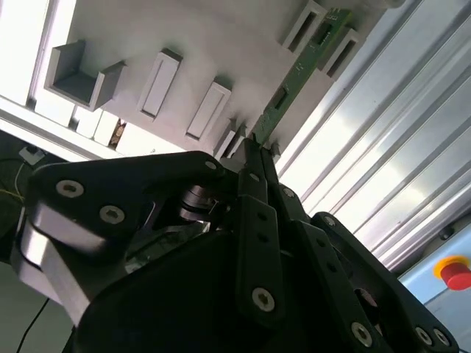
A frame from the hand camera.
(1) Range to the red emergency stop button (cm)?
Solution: 30.5 cm.
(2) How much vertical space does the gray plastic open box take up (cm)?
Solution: 3.7 cm.
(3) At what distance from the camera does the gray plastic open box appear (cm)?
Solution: 22.7 cm.
